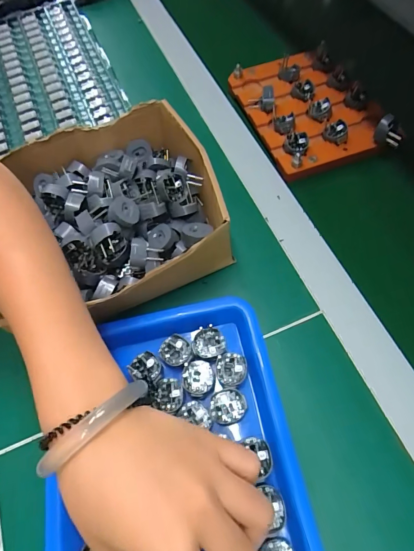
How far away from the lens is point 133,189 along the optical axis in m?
0.342

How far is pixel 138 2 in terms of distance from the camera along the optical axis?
60.2 cm

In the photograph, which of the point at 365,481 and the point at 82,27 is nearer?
the point at 365,481

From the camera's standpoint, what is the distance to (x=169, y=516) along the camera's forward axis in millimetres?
160

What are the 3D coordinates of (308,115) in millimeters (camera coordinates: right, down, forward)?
(120, -191, 418)

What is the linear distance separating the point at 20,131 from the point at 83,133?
0.134 m

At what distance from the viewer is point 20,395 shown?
29.2cm

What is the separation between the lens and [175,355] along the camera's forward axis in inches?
11.61

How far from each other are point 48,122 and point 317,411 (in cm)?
44.6

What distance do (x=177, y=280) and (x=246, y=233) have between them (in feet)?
0.302

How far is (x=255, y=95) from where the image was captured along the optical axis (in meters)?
0.439

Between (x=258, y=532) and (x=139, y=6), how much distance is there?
2.463 feet

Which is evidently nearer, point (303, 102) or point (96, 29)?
point (303, 102)

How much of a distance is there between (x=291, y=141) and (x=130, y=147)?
0.176 meters

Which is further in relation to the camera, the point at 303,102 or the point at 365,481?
the point at 303,102

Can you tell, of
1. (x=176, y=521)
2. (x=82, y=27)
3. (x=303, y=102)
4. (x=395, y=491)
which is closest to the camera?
(x=176, y=521)

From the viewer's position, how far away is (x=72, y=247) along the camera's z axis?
0.307 metres

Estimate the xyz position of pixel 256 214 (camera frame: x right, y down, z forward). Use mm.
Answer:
(52, -65, 370)

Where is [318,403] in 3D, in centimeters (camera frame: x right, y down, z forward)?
(9.4, 10.8, 29.6)

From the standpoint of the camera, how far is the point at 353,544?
0.254 meters

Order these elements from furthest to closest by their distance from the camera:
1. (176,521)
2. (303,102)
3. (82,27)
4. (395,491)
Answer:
(82,27), (303,102), (395,491), (176,521)

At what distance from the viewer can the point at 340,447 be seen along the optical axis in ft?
0.927

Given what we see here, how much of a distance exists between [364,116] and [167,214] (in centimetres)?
26.9
